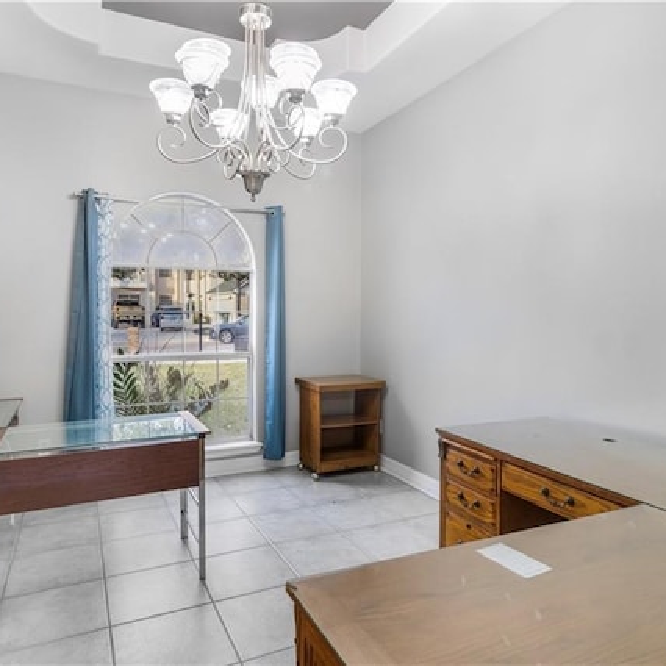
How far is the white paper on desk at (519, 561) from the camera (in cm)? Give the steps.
Endpoints: (484, 546), (541, 575)
True span ≈ 15.4 cm
Apparent span = sqrt((541 - 484)^2 + (575 - 546)^2) = 64 px
Focal length ≈ 510 px
Depth = focal length * true span / apparent span = 510 * 15.4 / 64 = 122.7 cm
